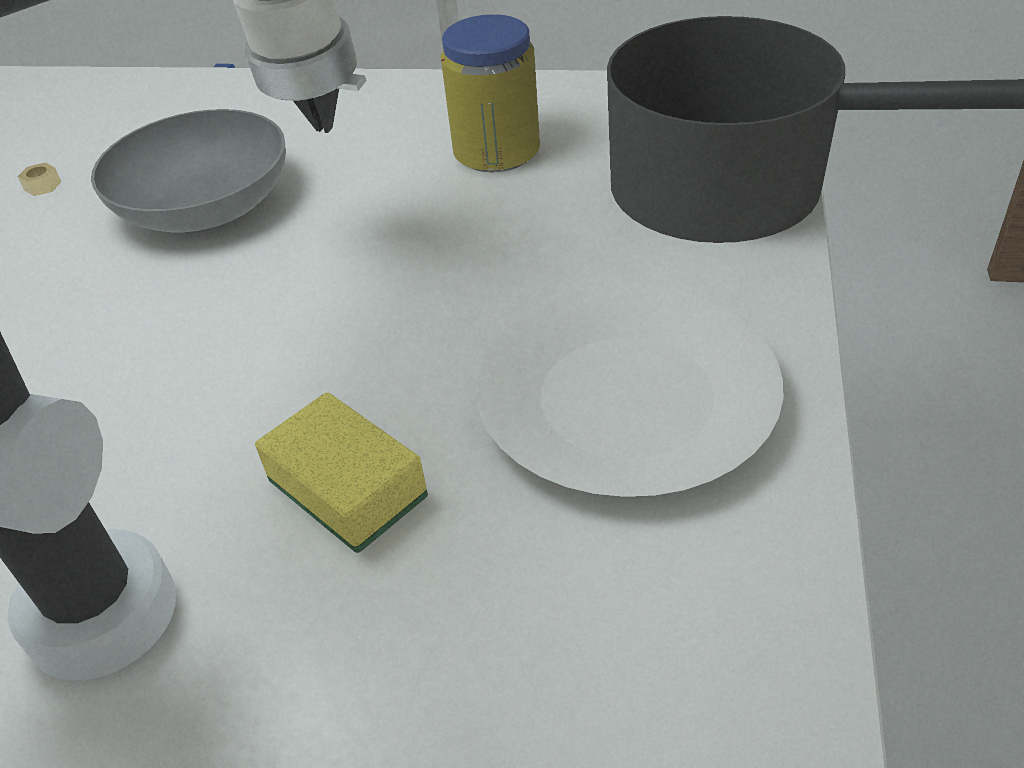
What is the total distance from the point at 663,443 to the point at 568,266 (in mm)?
221

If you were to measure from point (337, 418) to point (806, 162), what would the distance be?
443 millimetres

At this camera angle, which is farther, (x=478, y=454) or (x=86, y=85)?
(x=86, y=85)

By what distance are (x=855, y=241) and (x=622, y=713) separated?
5.638ft

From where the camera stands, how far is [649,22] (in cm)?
288.0

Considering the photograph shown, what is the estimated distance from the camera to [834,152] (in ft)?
7.54

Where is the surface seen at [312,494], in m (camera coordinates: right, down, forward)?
(-0.128, 0.071, 0.621)

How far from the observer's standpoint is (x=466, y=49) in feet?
2.84

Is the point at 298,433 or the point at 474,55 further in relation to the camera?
the point at 474,55

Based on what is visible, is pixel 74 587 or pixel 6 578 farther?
pixel 6 578

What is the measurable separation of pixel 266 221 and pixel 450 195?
176 mm

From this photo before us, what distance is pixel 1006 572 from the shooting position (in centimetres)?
144.0

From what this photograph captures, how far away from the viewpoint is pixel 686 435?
2.213 feet

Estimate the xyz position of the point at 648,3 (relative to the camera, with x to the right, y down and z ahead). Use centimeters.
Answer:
(42.1, -117.3, 297.7)

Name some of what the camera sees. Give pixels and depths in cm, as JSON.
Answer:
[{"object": "bowl", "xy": [191, 169], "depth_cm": 97.6}, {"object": "sponge", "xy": [343, 470], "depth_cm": 62.6}]

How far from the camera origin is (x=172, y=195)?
0.95 meters

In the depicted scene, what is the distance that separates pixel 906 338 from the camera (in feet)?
5.97

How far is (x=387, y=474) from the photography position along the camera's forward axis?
0.62 m
